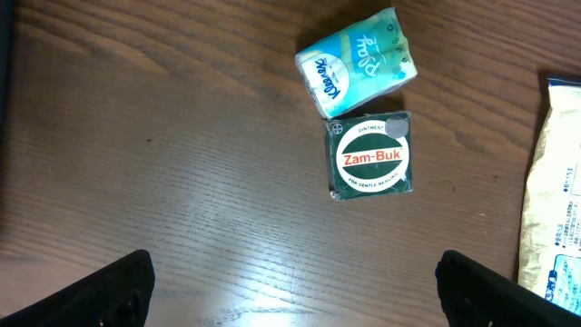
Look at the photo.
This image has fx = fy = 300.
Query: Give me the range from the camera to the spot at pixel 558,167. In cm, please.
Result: 25.2
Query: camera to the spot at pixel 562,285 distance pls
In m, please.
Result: 0.278
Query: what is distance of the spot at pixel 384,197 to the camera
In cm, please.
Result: 25.6
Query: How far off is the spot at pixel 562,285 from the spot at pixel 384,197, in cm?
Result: 19.8
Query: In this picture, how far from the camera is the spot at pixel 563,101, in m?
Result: 0.241
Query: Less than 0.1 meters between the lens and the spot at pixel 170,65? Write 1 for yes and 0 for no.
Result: 0
